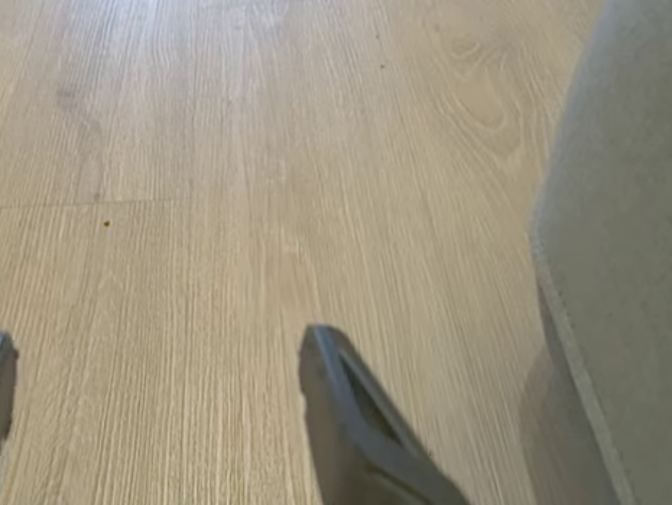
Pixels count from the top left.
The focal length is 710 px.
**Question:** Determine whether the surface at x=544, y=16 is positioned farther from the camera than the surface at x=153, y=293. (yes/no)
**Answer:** Yes.

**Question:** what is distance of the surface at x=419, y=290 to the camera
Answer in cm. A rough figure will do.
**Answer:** Approximately 53 cm.

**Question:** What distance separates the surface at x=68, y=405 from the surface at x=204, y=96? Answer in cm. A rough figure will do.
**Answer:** Approximately 35 cm.

